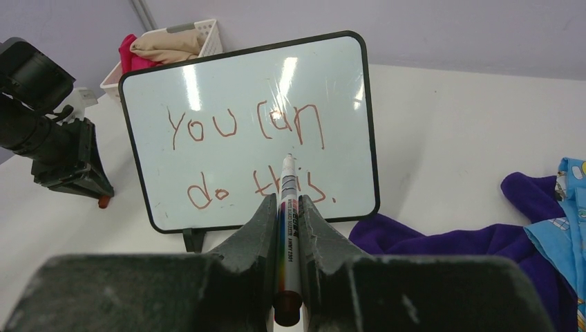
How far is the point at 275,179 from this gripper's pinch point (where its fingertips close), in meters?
0.21

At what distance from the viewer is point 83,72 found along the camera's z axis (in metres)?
0.77

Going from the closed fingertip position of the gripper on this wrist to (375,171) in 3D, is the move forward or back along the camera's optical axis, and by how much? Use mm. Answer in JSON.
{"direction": "forward", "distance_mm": 190}

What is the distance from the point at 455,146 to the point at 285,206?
39.2 cm

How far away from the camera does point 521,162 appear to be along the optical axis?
0.40m

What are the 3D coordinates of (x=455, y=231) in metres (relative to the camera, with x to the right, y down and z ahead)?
(0.180, 0.071, 0.327)

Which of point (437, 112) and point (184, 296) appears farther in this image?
point (437, 112)

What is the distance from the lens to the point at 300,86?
0.33 meters

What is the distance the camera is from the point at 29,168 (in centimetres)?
59.9

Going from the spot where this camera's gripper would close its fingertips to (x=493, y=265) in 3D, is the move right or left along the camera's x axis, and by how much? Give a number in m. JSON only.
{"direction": "right", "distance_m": 0.025}

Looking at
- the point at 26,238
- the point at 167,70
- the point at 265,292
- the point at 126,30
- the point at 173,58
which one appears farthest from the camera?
the point at 126,30

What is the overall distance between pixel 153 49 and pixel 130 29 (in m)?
0.28

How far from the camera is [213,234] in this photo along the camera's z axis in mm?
406

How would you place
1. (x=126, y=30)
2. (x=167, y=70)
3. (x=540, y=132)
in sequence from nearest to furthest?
(x=167, y=70), (x=540, y=132), (x=126, y=30)

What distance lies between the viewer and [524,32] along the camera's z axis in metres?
0.50

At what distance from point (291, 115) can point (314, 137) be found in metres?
0.04

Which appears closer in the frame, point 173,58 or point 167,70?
point 167,70

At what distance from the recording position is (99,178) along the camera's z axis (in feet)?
1.51

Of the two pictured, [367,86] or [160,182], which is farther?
[160,182]

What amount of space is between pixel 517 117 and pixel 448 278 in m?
0.55

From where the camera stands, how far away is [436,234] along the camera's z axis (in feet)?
1.07

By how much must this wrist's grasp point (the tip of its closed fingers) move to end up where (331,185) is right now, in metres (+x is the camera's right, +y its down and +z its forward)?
(0.048, 0.005, 0.202)

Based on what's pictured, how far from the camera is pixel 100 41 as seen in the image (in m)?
0.79

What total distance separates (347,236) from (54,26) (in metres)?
0.82

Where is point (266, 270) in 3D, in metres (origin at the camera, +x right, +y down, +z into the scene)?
(-0.006, 0.026, 0.075)

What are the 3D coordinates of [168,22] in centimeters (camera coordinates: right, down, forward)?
(-35.3, -41.5, 85.4)

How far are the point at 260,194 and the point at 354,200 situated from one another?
4.44 inches
